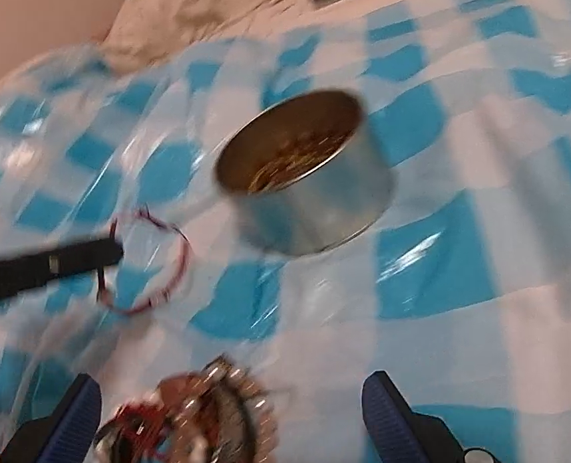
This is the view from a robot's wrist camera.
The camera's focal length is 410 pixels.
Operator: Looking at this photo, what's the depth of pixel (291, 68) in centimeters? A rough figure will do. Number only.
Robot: 40
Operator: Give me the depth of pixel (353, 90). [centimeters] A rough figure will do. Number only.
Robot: 31
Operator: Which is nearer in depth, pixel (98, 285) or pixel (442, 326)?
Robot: pixel (442, 326)
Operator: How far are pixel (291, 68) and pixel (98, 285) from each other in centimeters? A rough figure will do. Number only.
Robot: 28
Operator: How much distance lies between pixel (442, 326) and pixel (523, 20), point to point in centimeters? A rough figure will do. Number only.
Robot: 27
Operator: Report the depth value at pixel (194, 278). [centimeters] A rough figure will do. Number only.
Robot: 25
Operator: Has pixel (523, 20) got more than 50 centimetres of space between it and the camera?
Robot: No
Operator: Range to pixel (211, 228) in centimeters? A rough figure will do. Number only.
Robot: 28
